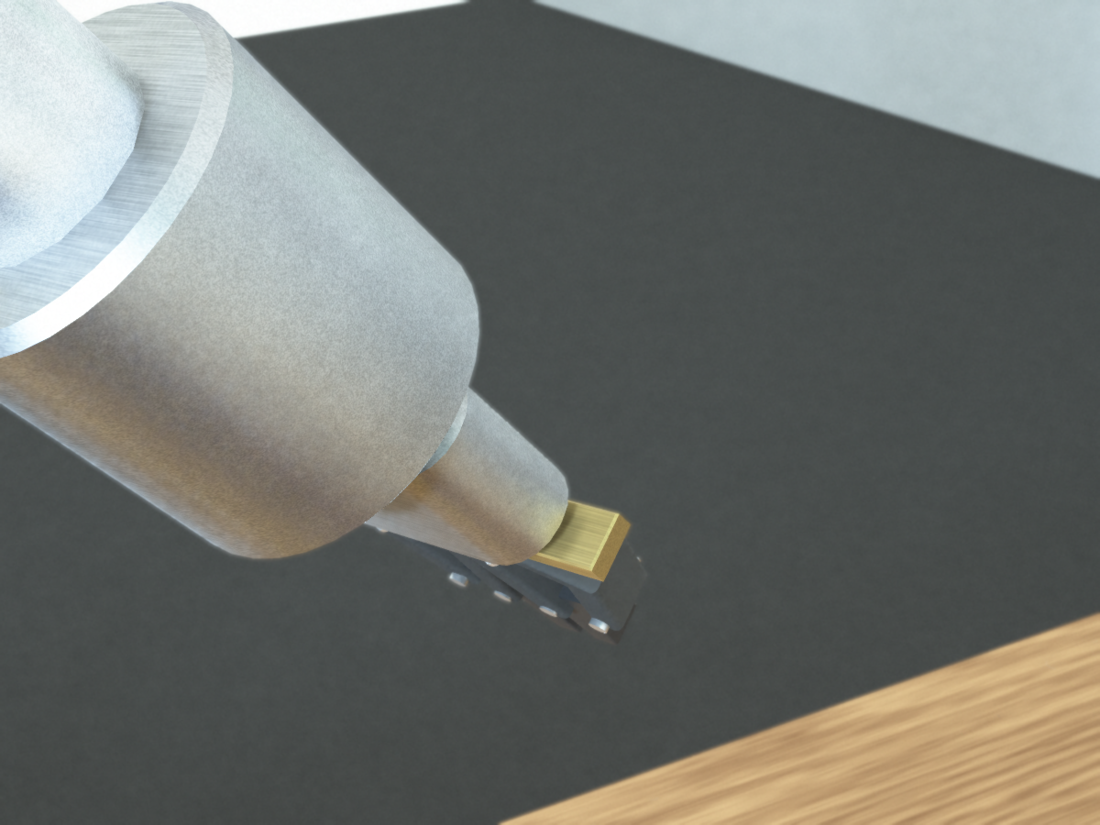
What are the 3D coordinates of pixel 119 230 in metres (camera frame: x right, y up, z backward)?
(-0.066, 0.028, -0.259)

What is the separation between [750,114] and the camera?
156.23 inches

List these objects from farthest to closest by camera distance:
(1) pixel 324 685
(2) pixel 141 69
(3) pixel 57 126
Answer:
(1) pixel 324 685
(2) pixel 141 69
(3) pixel 57 126

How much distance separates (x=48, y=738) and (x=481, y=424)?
6.308 feet

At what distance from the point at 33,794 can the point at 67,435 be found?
1863mm

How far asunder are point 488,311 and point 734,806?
2.27 metres

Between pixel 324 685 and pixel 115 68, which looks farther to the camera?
pixel 324 685

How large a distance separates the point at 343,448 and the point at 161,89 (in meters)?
0.07

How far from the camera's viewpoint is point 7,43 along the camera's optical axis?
250 mm

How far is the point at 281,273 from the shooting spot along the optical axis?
27.5cm

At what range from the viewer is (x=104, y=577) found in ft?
7.86

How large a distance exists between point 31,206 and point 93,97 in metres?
0.02

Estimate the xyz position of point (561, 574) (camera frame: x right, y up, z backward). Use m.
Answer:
(0.002, -0.034, -0.356)

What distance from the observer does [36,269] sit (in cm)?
26.6

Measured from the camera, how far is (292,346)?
0.920 ft

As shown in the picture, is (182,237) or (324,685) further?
(324,685)

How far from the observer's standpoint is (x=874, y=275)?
3197 mm

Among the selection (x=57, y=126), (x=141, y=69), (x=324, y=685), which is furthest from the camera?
(x=324, y=685)

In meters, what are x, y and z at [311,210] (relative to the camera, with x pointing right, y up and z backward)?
(-0.040, 0.034, -0.280)

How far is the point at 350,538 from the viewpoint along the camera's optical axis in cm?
246.9

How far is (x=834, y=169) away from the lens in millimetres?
3661

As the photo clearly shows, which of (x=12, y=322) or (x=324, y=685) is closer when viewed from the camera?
(x=12, y=322)
